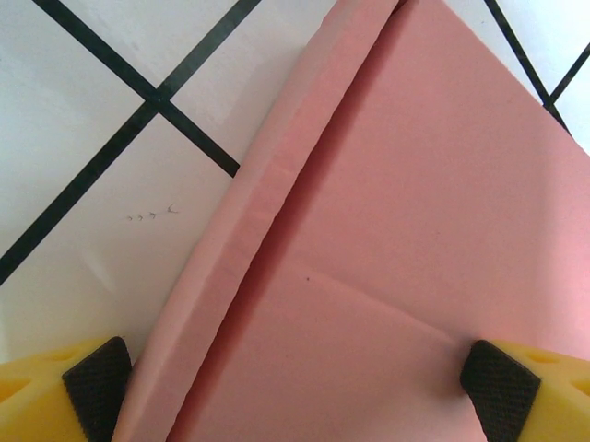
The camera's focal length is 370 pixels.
Which of the two, point (330,160) or point (184,259), is further from the camera? -> Point (184,259), I'd say.
What distance is there between point (202,110) and point (330,160) (cm)? -> Close to 3.9 cm.
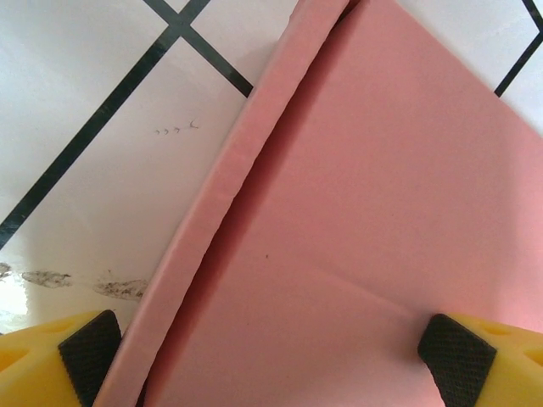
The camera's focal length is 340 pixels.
What distance is there between point (32,42) and point (93,344) (cm)? -> Close to 7.7 cm.
